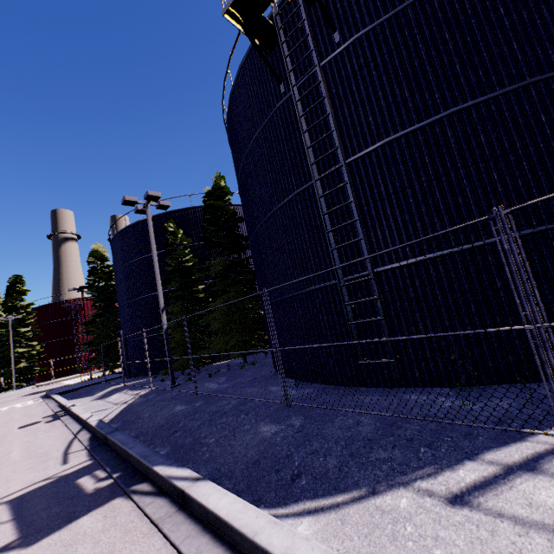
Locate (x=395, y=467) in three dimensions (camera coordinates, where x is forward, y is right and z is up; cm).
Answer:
(395, 168, -272)

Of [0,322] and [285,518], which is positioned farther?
[0,322]

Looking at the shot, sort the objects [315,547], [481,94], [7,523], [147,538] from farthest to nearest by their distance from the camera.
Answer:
[481,94], [7,523], [147,538], [315,547]

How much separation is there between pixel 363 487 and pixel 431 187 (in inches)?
242

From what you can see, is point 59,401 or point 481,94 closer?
point 481,94

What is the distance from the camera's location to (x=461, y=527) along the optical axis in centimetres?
288

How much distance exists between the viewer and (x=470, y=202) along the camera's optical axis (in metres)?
6.11

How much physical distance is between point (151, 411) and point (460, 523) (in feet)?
33.1

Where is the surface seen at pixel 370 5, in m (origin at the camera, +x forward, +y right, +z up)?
(7.29, 2.45, 7.14)

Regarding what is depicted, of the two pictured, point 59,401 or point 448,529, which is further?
point 59,401

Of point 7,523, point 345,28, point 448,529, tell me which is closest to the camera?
point 448,529

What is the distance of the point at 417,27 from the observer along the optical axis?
6727 mm

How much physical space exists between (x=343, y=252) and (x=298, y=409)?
4274 millimetres

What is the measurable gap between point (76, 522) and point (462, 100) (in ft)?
35.5

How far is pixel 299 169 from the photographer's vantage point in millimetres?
8742

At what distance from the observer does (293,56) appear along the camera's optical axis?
8727 mm

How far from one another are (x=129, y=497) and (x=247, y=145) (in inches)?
446

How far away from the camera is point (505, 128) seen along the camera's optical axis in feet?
19.5

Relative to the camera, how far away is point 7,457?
27.3 ft

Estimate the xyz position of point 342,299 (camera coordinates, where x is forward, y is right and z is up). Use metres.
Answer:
(7.35, 1.73, -0.61)

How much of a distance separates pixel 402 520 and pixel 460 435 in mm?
1740

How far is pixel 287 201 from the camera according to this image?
30.4 feet

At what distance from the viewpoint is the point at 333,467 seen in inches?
170
